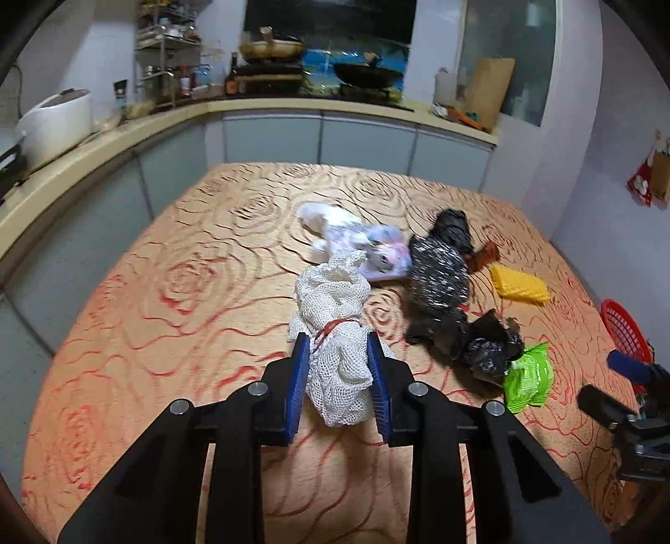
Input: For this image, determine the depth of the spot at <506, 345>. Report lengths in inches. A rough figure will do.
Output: Depth: 6 inches.
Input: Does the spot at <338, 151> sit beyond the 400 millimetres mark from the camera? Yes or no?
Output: Yes.
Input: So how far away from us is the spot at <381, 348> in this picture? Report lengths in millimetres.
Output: Roughly 105 millimetres.
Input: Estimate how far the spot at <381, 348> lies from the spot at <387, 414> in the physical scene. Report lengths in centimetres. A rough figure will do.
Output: They're about 4 centimetres apart.
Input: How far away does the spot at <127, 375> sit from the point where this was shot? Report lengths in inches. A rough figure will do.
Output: Somewhere near 5 inches.
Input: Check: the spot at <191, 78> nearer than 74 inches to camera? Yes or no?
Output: Yes.
